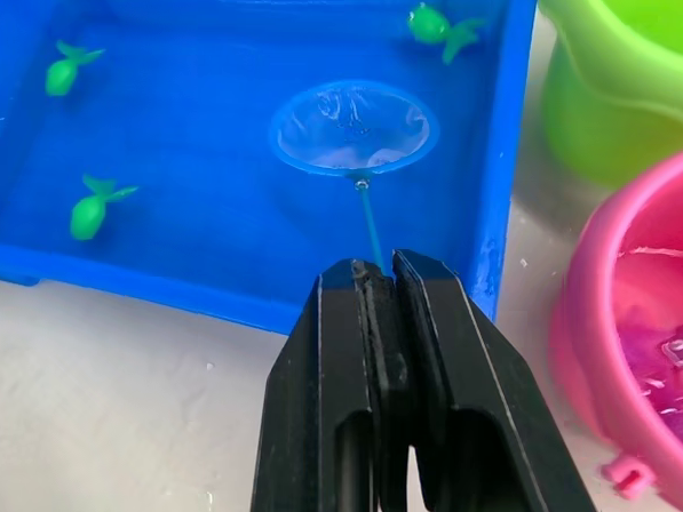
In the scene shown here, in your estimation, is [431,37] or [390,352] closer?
[390,352]

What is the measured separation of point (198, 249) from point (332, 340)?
0.612 feet

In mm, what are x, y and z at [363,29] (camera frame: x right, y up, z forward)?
(12, 126, 247)

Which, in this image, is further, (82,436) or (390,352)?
(82,436)

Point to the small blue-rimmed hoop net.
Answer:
(352, 126)

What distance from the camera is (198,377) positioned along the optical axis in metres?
0.226

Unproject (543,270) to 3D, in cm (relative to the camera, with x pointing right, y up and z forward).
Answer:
(9.7, -0.7, 21.3)

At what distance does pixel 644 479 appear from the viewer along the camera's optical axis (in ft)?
0.381

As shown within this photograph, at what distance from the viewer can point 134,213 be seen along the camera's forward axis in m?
0.244

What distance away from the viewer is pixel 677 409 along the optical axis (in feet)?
0.586

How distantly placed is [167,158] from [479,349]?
23.1cm

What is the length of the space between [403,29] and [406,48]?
10 mm

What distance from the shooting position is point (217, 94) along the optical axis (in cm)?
25.9

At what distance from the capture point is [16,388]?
9.43 inches

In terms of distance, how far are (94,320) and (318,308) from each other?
21.9 cm

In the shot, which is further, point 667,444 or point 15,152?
point 15,152

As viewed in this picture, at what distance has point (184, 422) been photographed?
0.725ft

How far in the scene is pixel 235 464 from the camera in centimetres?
21.0
